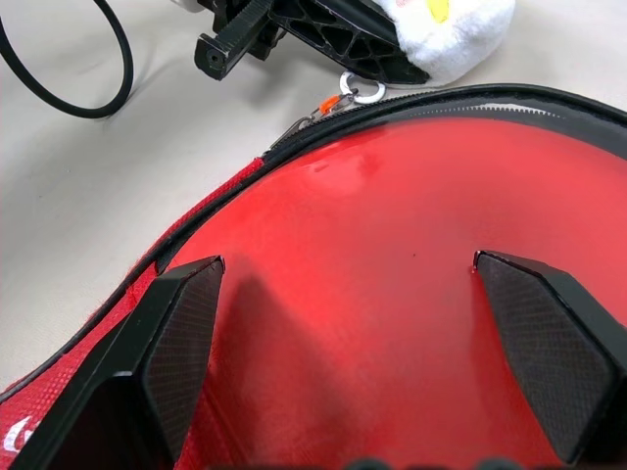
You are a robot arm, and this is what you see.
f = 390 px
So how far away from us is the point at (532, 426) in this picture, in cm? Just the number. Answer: 8.2
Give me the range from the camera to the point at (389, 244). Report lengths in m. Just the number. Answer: 0.113
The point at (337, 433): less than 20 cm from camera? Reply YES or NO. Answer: YES
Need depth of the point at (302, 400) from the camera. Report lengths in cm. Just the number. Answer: 9.2
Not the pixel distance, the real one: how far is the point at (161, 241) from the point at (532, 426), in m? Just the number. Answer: 0.117
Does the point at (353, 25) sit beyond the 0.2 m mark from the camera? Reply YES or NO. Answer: NO
